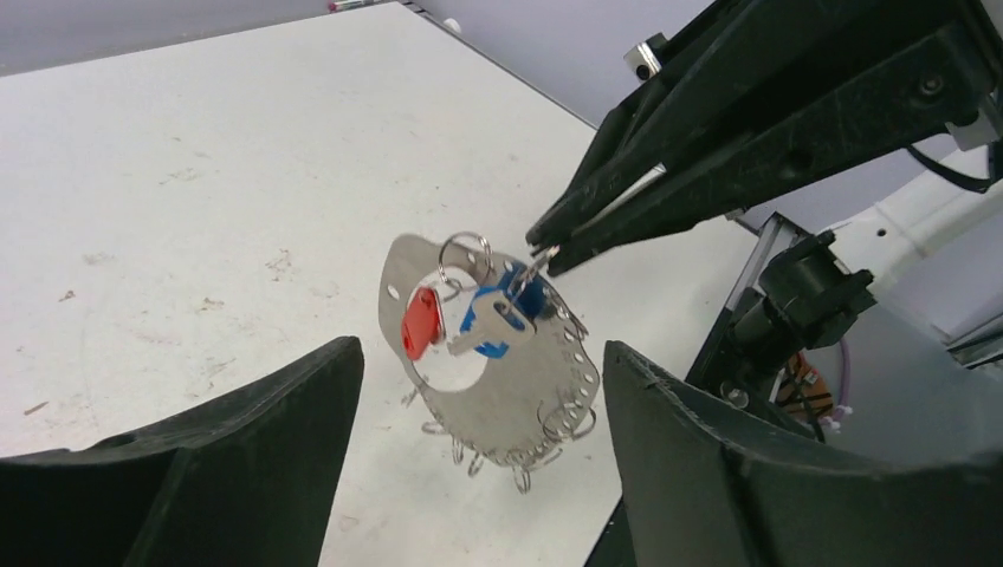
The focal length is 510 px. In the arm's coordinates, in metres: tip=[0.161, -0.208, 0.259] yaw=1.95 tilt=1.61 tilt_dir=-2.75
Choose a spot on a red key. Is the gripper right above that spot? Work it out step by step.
Red key: pixel (422, 331)
Where the gripper would land: (372, 561)
Gap right in the picture ~ -0.012 m (measured parallel to the ground, though from here the point appears right of the landing spot)
Gap up in the picture ~ 0.031 m
Picture right, in the arm's axes = (cos(yaw), sin(yaw)) = (cos(1.95), sin(1.95)) = (-0.370, 0.929)
Picture up, in the arm's axes = (-sin(yaw), cos(yaw)) = (-0.929, -0.370)
Move = gap right * picture right + gap up * picture up = -0.012 * (-0.370, 0.929) + 0.031 * (-0.929, -0.370) = (-0.024, -0.023) m
Target = tip + move = (0.161, -0.208) + (-0.024, -0.023) = (0.137, -0.231) m
Distance to move = sqrt((-0.024)**2 + (-0.023)**2) = 0.033 m
Lined up (within 0.02 m)? 0.033 >= 0.02, so no
